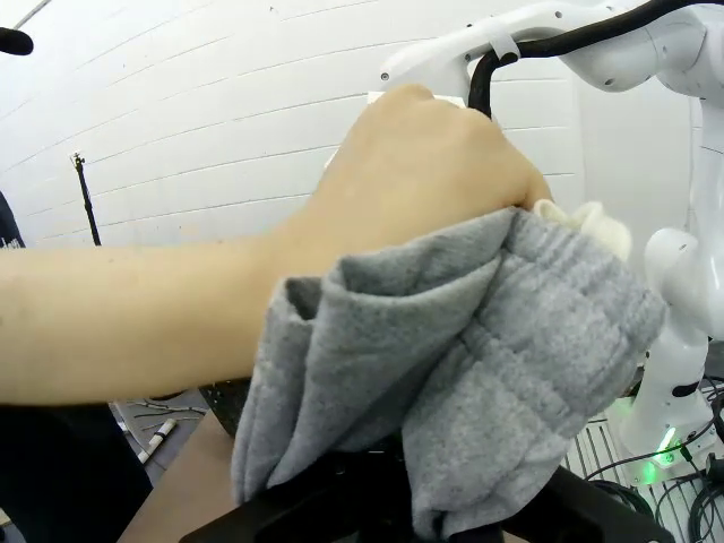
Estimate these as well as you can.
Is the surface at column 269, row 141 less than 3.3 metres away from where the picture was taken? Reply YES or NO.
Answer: YES
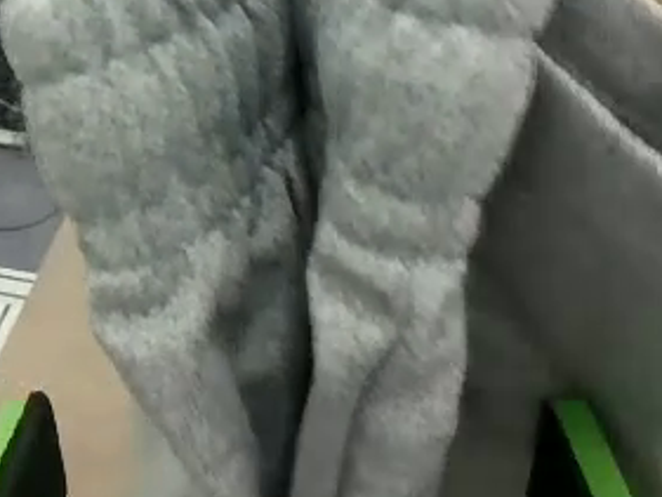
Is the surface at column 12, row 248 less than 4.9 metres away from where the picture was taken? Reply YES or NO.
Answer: YES
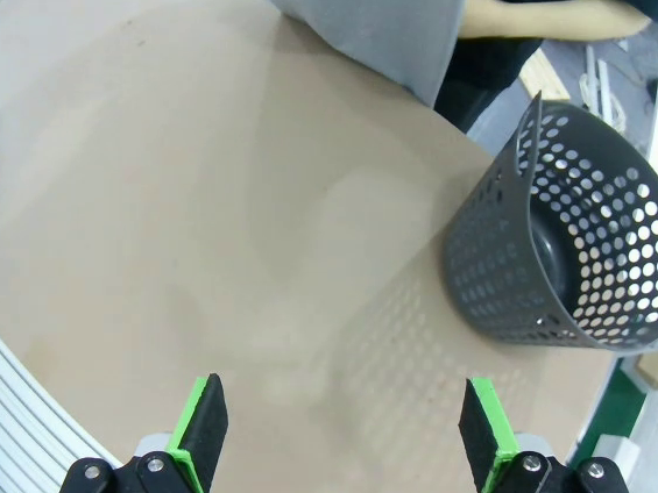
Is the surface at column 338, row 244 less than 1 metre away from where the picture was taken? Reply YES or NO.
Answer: YES
